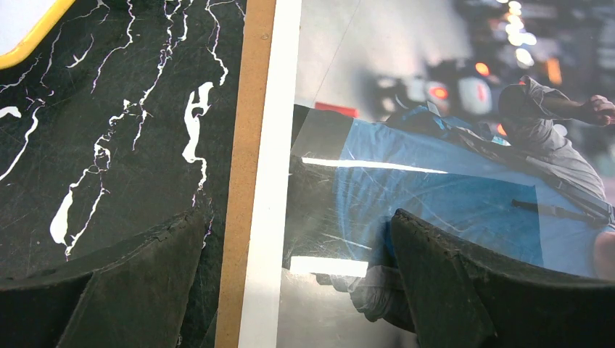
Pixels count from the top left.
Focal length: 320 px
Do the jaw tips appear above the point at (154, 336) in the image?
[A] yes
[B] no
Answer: [A] yes
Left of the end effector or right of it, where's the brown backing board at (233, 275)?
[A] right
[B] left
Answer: [B] left
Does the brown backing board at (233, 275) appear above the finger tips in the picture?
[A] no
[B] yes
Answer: [A] no
